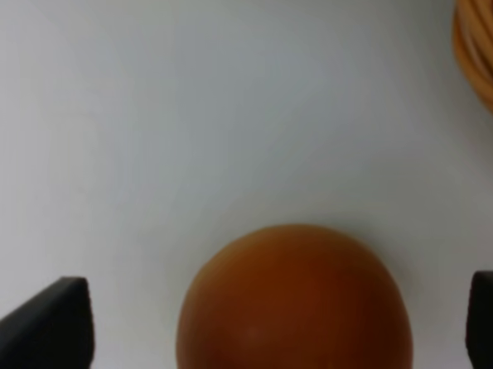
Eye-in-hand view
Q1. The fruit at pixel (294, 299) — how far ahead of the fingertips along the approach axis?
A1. 0.8in.

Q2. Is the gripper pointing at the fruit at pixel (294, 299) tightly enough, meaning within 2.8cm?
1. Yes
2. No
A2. 1.

